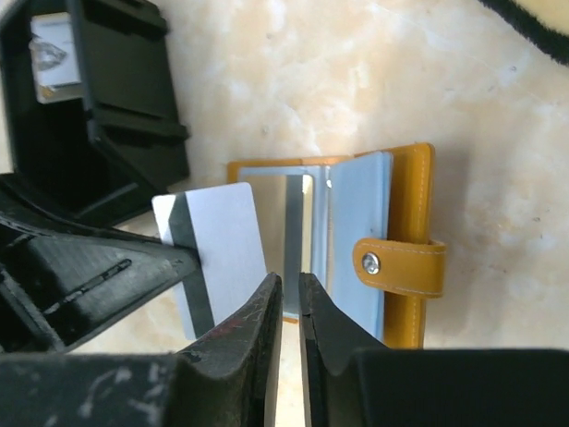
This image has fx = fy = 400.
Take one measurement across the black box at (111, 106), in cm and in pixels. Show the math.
Physical size ≈ 13.1 cm
Edge pixels: (5, 120), (174, 98)
Apparent size = √((174 − 5)² + (120 − 98)²) = 170 px
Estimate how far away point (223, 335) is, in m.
0.087
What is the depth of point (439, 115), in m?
0.205
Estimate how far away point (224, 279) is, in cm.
22.5
